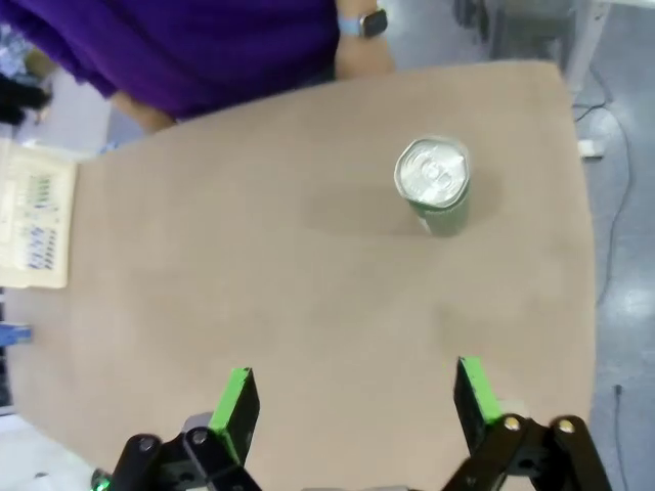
Range to the green can located at (435,185)?
(A) 9 inches (B) 15 inches
-> A
Going by depth from the camera, is pixel (400,447) the nearer one relative to pixel (269,376)?
(A) Yes (B) No
-> A
Give me the range from the camera to pixel (249,327).
(A) 16 inches (B) 62 inches (C) 31 inches
-> A
